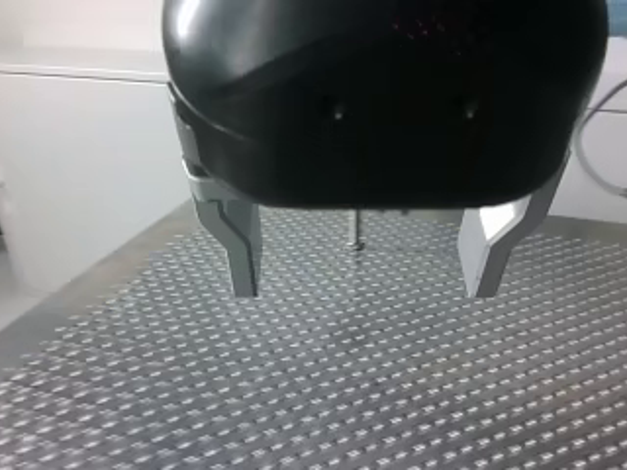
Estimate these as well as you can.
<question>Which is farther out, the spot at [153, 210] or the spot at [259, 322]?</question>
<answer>spot at [153, 210]</answer>
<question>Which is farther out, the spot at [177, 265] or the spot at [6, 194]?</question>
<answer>spot at [6, 194]</answer>
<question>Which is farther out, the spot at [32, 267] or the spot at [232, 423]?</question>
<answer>spot at [32, 267]</answer>
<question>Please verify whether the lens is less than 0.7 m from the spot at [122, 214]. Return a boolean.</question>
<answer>false</answer>
